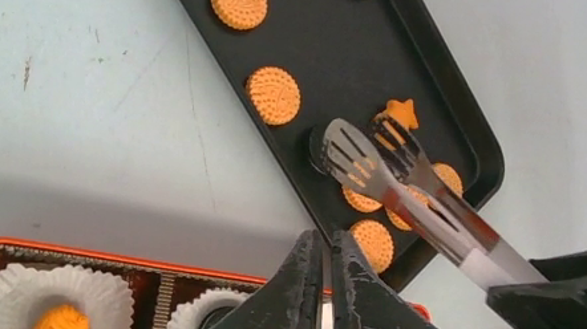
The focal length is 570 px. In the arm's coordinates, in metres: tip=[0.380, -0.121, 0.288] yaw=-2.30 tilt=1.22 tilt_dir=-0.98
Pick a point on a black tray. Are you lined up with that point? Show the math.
Black tray: pixel (363, 52)
Going straight down, the gripper lands at: (103, 291)
Gap right in the image ≈ 0.218 m
Gap up in the image ≈ 0.231 m
Image right, in the arm's axes = (cos(yaw), sin(yaw)) = (cos(-2.30), sin(-2.30)) = (-0.666, -0.746)
Image up, in the arm's axes = (-sin(yaw), cos(yaw)) = (0.746, -0.666)
Move = gap right * image right + gap up * image up = 0.218 * (-0.666, -0.746) + 0.231 * (0.746, -0.666) = (0.027, -0.316) m
Target = tip + move = (0.380, -0.121) + (0.027, -0.316) = (0.407, -0.437) m
Distance to move = sqrt(0.027^2 + (-0.316)^2) = 0.317 m
Lined up (within 0.02 m)? 0.317 >= 0.02, so no
